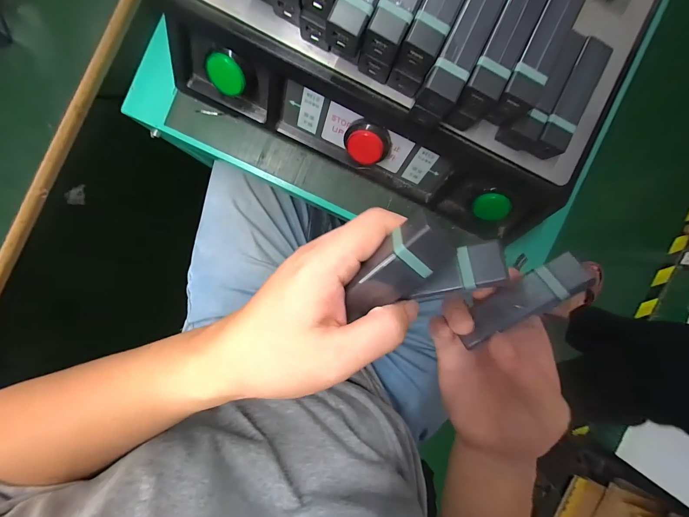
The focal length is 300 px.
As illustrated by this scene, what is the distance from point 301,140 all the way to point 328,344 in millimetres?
236

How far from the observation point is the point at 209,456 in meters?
0.220

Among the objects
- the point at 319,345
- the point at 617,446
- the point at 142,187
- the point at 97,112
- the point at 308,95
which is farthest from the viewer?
the point at 617,446

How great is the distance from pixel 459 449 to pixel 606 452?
1.227 m

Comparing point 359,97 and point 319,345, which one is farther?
point 359,97

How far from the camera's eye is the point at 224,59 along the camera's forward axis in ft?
0.869

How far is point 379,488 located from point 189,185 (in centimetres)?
43.2

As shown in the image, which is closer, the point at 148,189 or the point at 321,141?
the point at 321,141

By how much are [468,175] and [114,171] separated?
383 millimetres

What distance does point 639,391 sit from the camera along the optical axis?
74.9 centimetres

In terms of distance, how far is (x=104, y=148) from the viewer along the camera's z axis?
325mm

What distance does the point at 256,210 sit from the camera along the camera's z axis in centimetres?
43.1

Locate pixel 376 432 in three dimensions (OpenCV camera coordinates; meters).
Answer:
(0.036, 0.194, 0.337)

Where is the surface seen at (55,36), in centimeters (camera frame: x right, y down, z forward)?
(-26.4, -20.3, 27.6)

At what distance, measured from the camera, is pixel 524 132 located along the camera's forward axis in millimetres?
238

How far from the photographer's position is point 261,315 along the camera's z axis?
16.9cm

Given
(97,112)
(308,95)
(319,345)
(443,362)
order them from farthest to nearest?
(97,112)
(308,95)
(443,362)
(319,345)

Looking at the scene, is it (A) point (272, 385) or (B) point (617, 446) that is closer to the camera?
(A) point (272, 385)

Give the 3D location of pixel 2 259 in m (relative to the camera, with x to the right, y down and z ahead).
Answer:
(-0.314, 0.001, 0.279)

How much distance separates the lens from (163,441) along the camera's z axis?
21.7cm

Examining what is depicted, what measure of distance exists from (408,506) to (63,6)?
0.544 metres

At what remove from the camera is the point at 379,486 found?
11.09 inches

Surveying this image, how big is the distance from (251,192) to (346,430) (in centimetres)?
32.5
